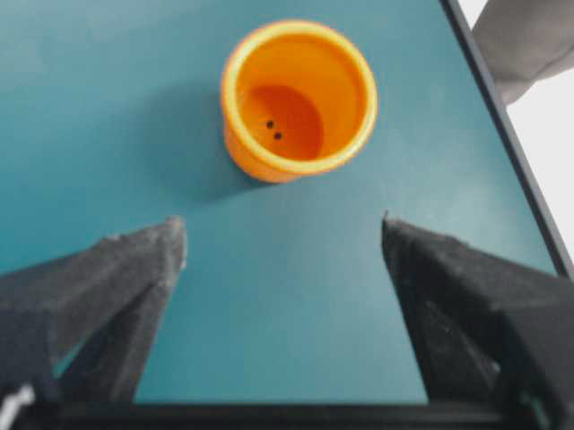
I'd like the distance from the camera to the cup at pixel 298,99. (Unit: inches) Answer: 10.8
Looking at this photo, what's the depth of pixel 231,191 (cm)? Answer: 26.6
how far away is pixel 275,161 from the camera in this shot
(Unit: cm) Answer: 20.8
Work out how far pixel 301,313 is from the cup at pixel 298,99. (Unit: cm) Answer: 10.2
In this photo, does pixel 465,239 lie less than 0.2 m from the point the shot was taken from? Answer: no
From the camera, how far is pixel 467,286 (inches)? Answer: 3.7
